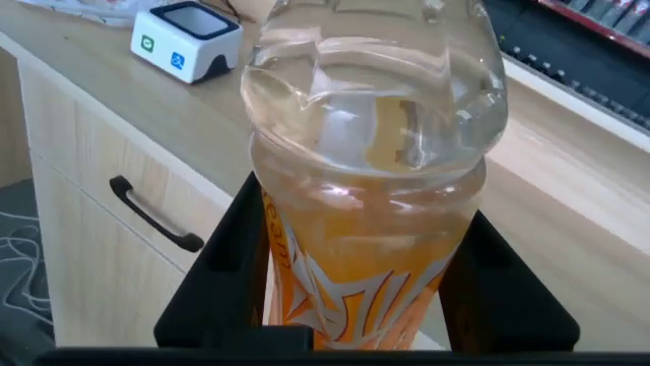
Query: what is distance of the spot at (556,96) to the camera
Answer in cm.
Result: Roughly 51.1 cm
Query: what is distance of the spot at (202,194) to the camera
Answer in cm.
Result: Roughly 32.5 cm
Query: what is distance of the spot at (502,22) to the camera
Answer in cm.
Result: Roughly 175.0 cm
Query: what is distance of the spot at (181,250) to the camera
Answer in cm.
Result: Roughly 39.2 cm
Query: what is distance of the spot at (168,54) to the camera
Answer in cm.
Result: Roughly 41.7 cm
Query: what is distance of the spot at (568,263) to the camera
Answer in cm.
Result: Roughly 48.8 cm
